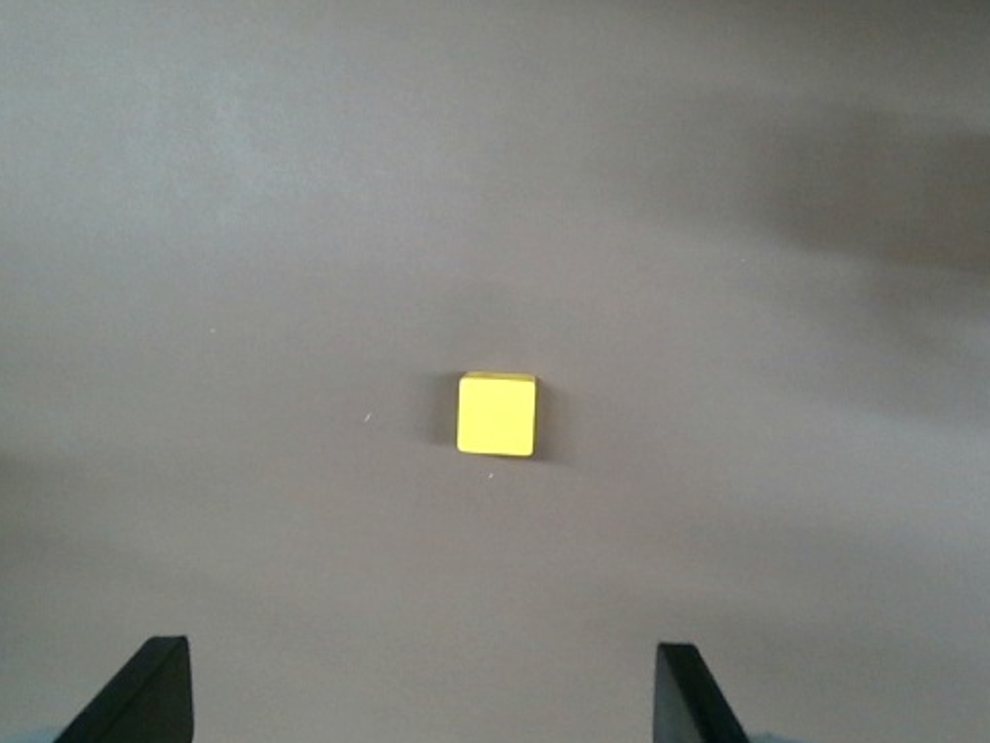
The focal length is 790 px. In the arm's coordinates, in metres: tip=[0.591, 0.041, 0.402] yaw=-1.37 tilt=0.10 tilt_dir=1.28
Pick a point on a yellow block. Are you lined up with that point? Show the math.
Yellow block: at (499, 403)
Going straight down, the gripper lands at: (510, 427)
Error right in the image ≈ -0.008 m
Error up in the image ≈ 0.017 m
Image right, in the arm's axes = (cos(yaw), sin(yaw)) = (cos(-1.37), sin(-1.37)) = (0.199, -0.980)
Image up, in the arm's axes = (-sin(yaw), cos(yaw)) = (0.980, 0.199)
Move = error right × image right + error up × image up = -0.008 × (0.199, -0.980) + 0.017 × (0.980, 0.199) = (0.015, 0.011) m
Goal = tip + move = (0.591, 0.041) + (0.015, 0.011) = (0.606, 0.052) m
Length of the move = √(0.015² + 0.011²) = 0.019 m
Lined up (within 0.02 m)? 0.019 < 0.02, so yes
